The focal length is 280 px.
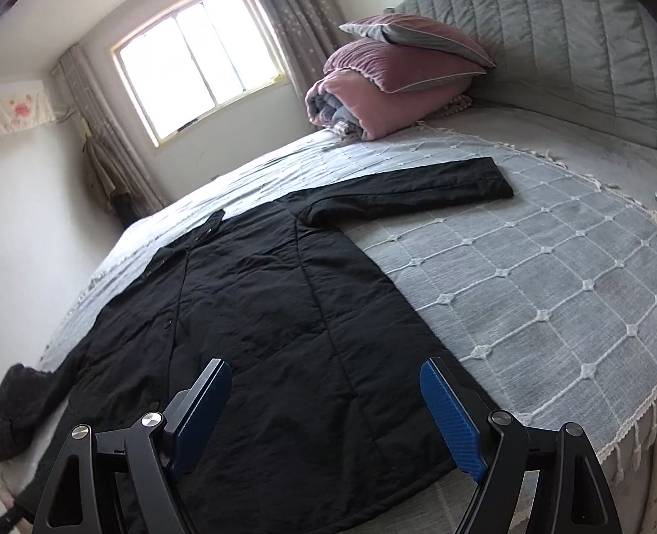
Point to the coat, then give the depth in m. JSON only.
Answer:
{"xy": [257, 308], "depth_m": 0.341}

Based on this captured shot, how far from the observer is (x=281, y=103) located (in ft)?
7.214

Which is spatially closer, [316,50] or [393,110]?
[393,110]

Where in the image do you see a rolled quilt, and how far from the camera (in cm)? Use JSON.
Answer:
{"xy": [394, 79], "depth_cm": 73.9}

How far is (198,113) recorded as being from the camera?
6.929 ft

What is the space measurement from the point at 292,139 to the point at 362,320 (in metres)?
2.461

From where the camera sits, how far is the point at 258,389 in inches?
9.54

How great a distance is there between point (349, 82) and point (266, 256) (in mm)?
788

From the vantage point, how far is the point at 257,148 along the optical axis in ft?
7.717

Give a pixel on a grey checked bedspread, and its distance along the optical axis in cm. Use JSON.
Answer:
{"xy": [531, 285], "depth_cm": 24.4}

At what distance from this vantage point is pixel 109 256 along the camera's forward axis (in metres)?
1.181

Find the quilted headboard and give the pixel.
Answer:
(577, 47)

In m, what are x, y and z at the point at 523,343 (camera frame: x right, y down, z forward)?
(0.175, 0.065, 0.202)

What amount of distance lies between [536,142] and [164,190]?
2.716 metres

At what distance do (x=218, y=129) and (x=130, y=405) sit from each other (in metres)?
2.477

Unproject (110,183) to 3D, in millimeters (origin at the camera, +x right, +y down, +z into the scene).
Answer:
(-1713, -692, 1674)

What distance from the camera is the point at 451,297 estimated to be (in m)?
0.276

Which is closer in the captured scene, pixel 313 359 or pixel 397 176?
pixel 313 359

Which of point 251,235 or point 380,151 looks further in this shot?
point 380,151

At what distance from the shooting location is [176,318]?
0.405 meters

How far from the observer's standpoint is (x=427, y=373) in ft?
0.342
